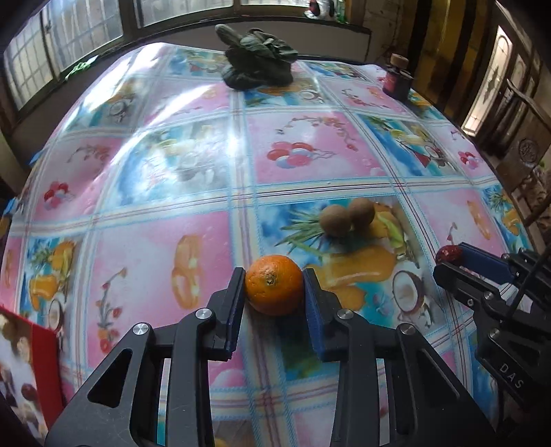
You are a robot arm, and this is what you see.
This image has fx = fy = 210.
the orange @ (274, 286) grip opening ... 3 centimetres.
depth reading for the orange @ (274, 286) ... 10 centimetres.
